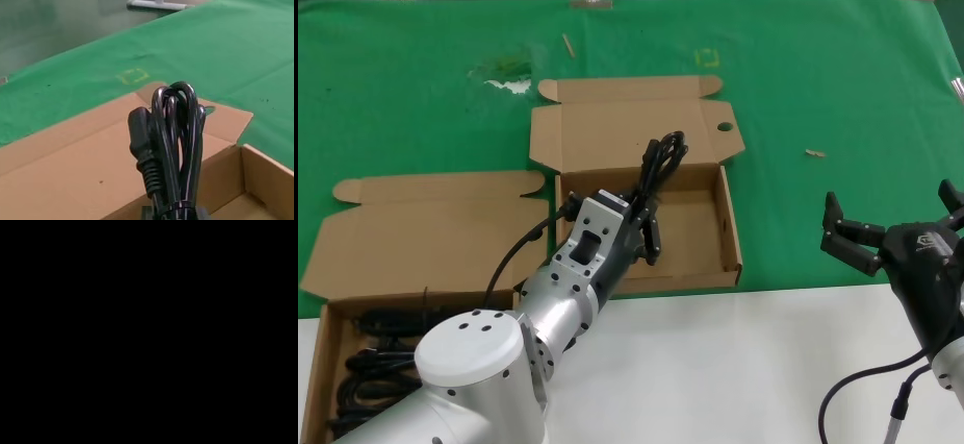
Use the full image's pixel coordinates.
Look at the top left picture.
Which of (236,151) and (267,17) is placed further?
(267,17)

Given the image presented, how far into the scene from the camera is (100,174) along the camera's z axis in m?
0.39

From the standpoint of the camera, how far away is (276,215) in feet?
1.14

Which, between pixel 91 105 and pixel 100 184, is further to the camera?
pixel 91 105

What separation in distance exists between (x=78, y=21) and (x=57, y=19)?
6.80 inches

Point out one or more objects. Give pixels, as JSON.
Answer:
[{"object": "plug", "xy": [145, 148]}]

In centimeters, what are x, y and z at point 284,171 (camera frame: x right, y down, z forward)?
(10.9, 4.9, 31.6)

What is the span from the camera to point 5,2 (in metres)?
3.20

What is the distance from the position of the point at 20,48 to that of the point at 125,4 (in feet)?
2.70

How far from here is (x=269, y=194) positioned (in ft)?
1.13

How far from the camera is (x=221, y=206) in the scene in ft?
1.21

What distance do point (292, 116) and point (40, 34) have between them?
7.750ft

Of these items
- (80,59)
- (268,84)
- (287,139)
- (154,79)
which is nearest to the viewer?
(287,139)

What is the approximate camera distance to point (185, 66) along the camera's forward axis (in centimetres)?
58.9

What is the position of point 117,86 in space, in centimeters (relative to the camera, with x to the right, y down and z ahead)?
(-4.1, -3.5, 56.9)

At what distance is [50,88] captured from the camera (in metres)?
0.59

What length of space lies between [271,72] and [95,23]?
7.253 feet

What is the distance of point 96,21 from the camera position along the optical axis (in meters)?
2.66
